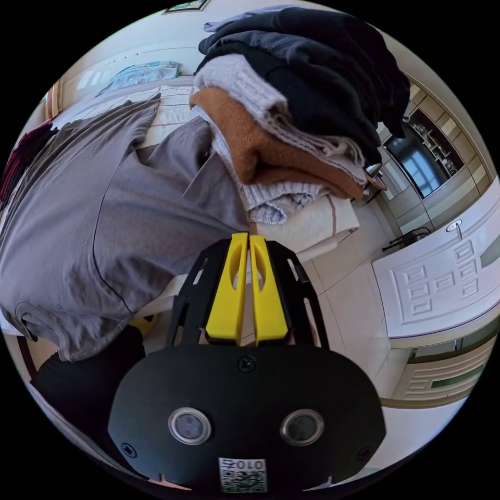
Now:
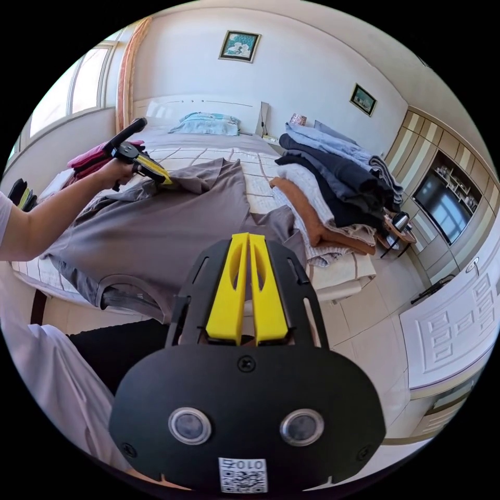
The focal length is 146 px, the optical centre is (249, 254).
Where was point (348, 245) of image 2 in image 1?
[322, 178]
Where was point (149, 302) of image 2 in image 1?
[50, 329]
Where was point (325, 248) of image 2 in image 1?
[276, 184]
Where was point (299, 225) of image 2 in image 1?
[220, 146]
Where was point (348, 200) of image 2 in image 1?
[319, 68]
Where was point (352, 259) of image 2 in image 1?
[328, 205]
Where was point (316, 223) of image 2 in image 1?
[244, 126]
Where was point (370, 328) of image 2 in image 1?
[343, 278]
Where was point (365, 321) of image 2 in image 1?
[338, 271]
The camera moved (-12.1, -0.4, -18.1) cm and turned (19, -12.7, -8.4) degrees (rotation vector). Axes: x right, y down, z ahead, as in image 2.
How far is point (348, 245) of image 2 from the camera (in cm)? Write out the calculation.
In image 1: (322, 178)
Lens distortion: too large to triangulate
Estimated depth ≈ 34.8 cm
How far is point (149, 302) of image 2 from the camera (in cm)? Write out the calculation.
In image 1: (50, 329)
Lens distortion: too large to triangulate
Estimated depth ≈ 28.8 cm
